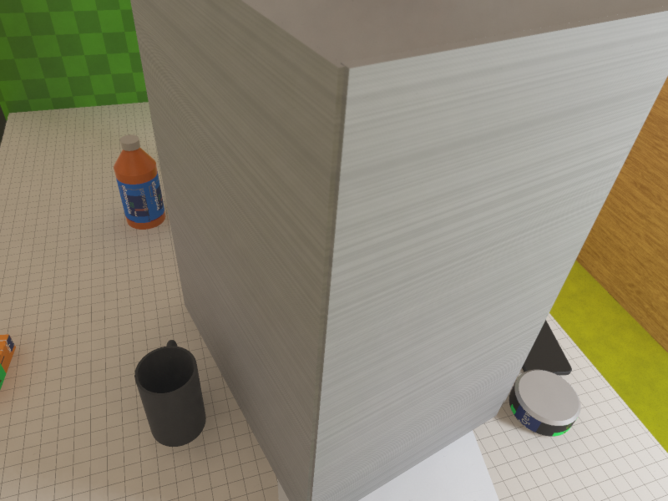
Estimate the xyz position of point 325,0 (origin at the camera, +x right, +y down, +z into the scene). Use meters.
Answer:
(-0.005, -0.148, 0.308)

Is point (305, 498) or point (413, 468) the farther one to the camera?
point (413, 468)

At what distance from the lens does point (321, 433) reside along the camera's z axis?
44.1 centimetres

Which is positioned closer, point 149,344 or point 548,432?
point 548,432

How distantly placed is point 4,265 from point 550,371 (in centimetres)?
86.4

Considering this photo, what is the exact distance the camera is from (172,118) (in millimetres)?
516

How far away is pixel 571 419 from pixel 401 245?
46.8 centimetres

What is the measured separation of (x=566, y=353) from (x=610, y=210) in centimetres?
161.1

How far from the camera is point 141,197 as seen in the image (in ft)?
2.925

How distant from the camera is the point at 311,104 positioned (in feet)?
0.868

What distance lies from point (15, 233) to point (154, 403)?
1.722 feet

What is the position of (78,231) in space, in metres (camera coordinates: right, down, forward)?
(-0.451, -0.033, 0.919)

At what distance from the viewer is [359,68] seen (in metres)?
0.235

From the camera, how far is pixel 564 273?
520mm

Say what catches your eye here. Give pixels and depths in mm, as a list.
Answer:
- can [544, 402]: 675 mm
- mug [178, 407]: 584 mm
- bottle [139, 185]: 876 mm

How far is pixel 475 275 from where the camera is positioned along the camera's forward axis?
418 mm

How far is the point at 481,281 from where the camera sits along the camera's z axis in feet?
1.414

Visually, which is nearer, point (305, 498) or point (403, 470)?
point (305, 498)
